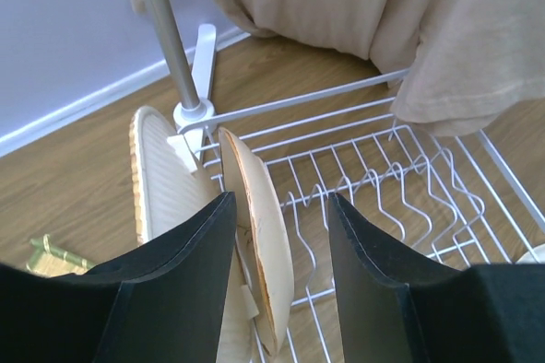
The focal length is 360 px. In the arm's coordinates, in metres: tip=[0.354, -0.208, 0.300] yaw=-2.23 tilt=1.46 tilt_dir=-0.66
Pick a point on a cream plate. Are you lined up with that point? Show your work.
Cream plate: at (262, 238)
Going straight down, the gripper lands at: (288, 281)
Gap right in the picture ≈ -0.016 m
Gap up in the picture ≈ 0.018 m
Picture right, in the arm's axes = (cos(yaw), sin(yaw)) = (cos(-2.23), sin(-2.23)) = (-0.612, -0.790)
Picture up, in the arm's axes = (-sin(yaw), cos(yaw)) = (0.790, -0.612)
Move = gap right × picture right + gap up × picture up = -0.016 × (-0.612, -0.790) + 0.018 × (0.790, -0.612) = (0.024, 0.002) m
Target = tip + move = (0.354, -0.208) + (0.024, 0.002) = (0.378, -0.206) m
Distance to move = √(0.024² + 0.002²) = 0.024 m
Lined up (within 0.02 m)? 0.024 ≥ 0.02, so no
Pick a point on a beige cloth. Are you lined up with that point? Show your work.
Beige cloth: at (456, 4)
Going straight down, the gripper lands at: (288, 281)
Gap right in the picture ≈ 0.123 m
Gap up in the picture ≈ 0.171 m
Picture right, in the arm's axes = (cos(yaw), sin(yaw)) = (cos(-2.23), sin(-2.23)) = (-0.612, -0.790)
Picture up, in the arm's axes = (-sin(yaw), cos(yaw)) = (0.790, -0.612)
Move = gap right × picture right + gap up × picture up = 0.123 × (-0.612, -0.790) + 0.171 × (0.790, -0.612) = (0.060, -0.202) m
Target = tip + move = (0.354, -0.208) + (0.060, -0.202) = (0.414, -0.410) m
Distance to move = √(0.060² + (-0.202)²) = 0.211 m
Lined up (within 0.02 m)? 0.211 ≥ 0.02, so no
